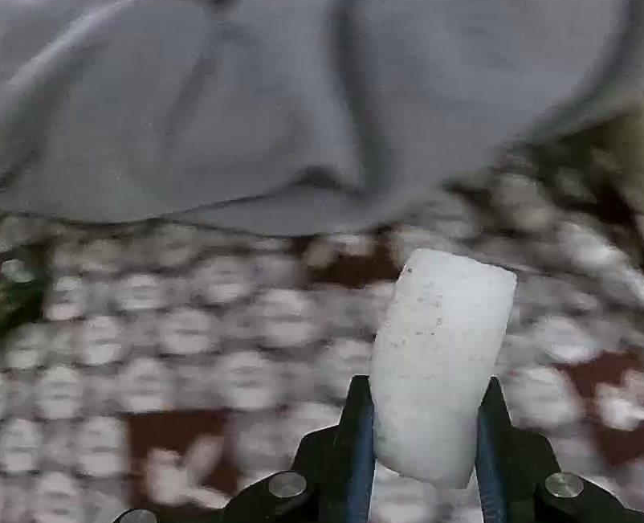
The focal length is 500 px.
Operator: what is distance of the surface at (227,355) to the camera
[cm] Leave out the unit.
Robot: 21.8
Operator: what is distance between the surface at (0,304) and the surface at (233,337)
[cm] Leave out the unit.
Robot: 13.7
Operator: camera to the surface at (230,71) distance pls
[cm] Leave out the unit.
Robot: 20.3
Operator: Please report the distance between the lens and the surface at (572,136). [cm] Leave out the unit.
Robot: 26.0
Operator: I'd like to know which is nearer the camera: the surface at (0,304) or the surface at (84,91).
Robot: surface at (84,91)
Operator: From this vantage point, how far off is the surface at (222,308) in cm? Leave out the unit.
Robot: 23.2
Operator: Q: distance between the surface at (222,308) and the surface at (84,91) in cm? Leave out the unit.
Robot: 12.0
